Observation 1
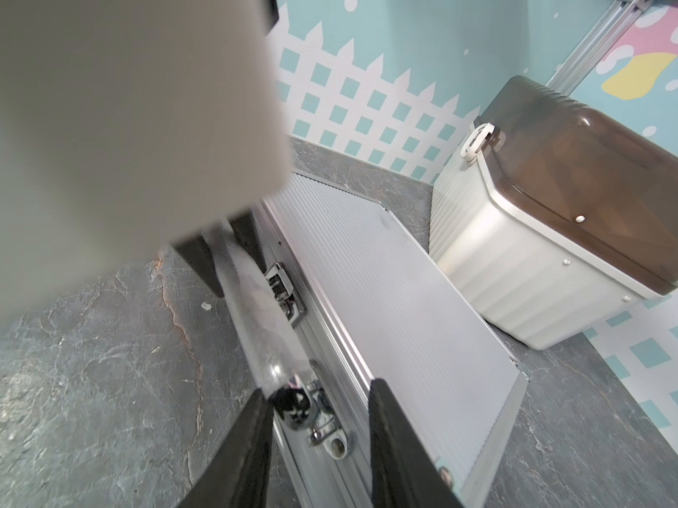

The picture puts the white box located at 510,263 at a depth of 32.3 centimetres.
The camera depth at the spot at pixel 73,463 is 13.7 centimetres.
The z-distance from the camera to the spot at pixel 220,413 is 18.2 centimetres.
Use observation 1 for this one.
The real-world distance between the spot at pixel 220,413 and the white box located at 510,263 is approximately 30.9 centimetres.
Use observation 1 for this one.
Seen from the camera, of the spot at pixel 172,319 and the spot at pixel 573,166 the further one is the spot at pixel 573,166.
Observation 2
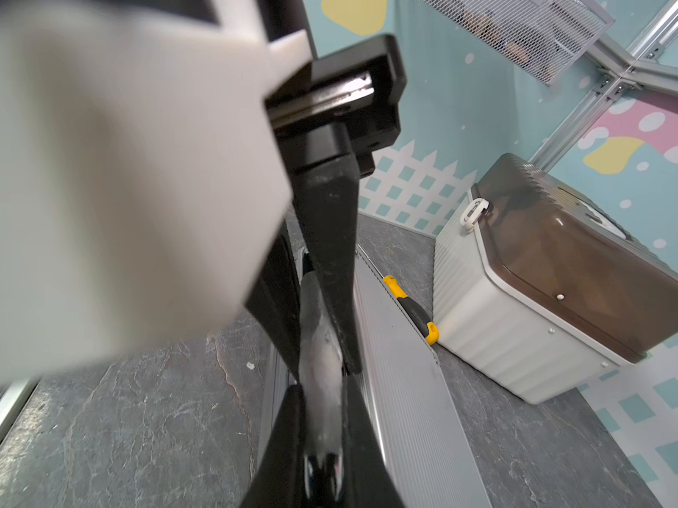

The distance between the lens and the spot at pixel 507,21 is 37.7 centimetres.
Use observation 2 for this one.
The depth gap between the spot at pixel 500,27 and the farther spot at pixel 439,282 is 12.4 centimetres.
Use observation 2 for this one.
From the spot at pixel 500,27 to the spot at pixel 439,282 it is 34.3 centimetres.
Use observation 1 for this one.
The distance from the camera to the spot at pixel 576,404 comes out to 36.0 centimetres.
